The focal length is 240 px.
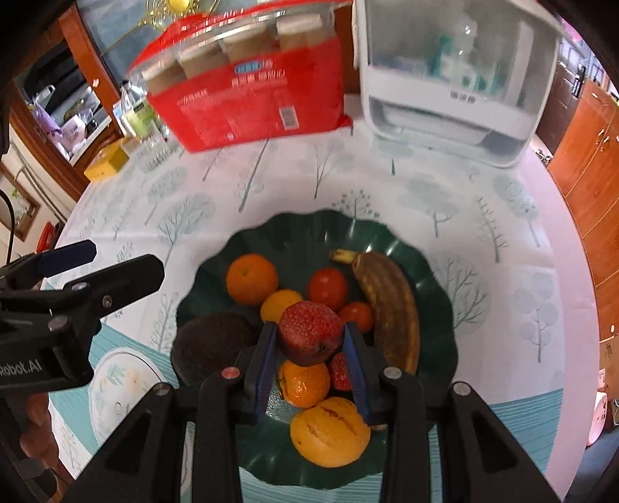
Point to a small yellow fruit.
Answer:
[279, 304]

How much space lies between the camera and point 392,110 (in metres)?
0.25

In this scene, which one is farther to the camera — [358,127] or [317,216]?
[358,127]

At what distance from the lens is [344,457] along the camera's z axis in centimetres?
11.0

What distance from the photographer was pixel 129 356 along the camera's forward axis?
0.686ft

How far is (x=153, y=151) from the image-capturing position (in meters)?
0.36

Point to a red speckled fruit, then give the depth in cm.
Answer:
(310, 333), 10.4 cm

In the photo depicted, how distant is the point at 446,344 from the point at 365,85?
29.5 cm

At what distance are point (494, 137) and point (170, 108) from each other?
1.545ft

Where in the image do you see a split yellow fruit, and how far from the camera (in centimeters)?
[329, 433], 11.5 centimeters

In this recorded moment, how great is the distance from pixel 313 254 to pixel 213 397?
171mm

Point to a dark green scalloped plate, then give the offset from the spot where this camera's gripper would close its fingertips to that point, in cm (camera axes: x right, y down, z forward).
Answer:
(433, 294), offset (9.8, -1.4, 4.2)

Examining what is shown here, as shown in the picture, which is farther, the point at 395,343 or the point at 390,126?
the point at 390,126

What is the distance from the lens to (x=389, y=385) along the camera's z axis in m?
0.07

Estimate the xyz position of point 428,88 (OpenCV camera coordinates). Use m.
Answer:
(0.134, -0.201, 0.185)

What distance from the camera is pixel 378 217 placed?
0.24 metres

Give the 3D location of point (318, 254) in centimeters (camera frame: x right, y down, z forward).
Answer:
(0.8, -1.1, 22.1)

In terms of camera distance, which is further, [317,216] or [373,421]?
[317,216]

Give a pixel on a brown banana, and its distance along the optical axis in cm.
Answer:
(391, 310), 16.2 cm

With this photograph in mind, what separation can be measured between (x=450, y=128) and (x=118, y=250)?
52.7 centimetres

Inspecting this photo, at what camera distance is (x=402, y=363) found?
0.469 feet

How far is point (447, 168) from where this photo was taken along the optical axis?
0.26 meters

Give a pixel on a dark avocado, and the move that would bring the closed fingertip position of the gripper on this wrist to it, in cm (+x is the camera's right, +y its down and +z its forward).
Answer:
(213, 348), offset (-6.8, 2.1, 1.8)
